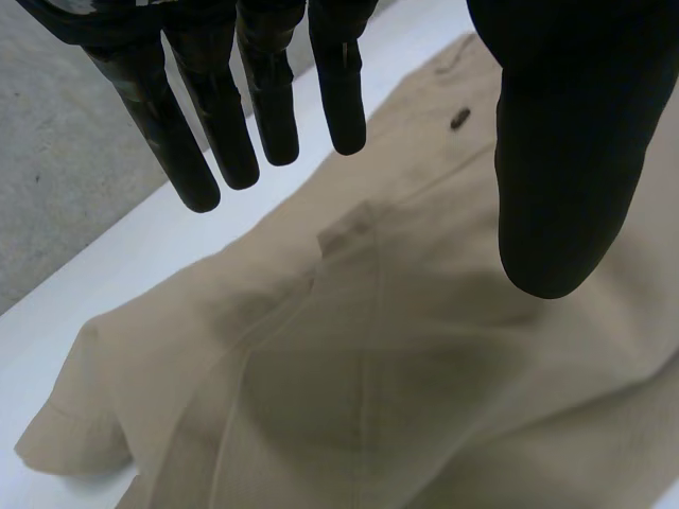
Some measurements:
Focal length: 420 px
Input: In this picture, how far from the camera is the point at <141, 143>?
Output: 57.2 centimeters
Input: hey which is further back, the point at <207, 248> or the point at <373, 81>
Output: the point at <373, 81>
Input: Distance from the point at <373, 81> to the point at <104, 449>?
Output: 46.5 centimeters
Input: Would you say the point at <52, 385> is behind the point at <104, 449>, depth-wise, from the camera's view? Yes or no?
Output: yes
Input: In the actual world, the point at <371, 69> is how far from the point at <52, 385>?
Output: 49.3 centimeters
Input: how far is it the point at <23, 405> to the point at <207, 248>
Output: 19.1 centimeters
Input: What is the depth value of the point at <23, 405>?
Output: 33.0 centimeters
Input: How far does the point at <371, 69> lie from the point of view of this shot?
Output: 54.5 centimeters
